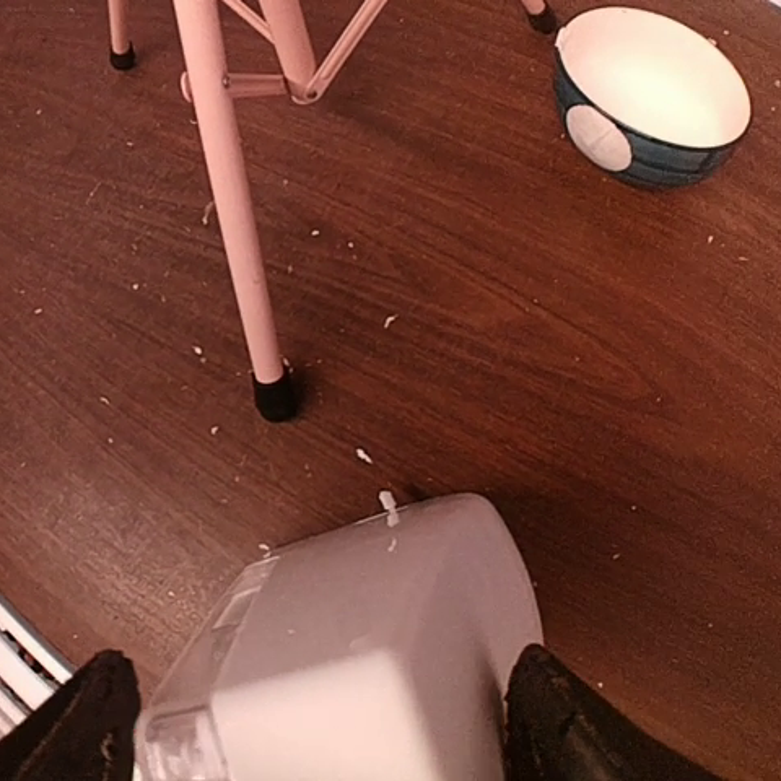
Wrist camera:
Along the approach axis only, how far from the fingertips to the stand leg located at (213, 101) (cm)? 12 centimetres.
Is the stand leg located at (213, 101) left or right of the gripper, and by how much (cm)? Left 3 centimetres.
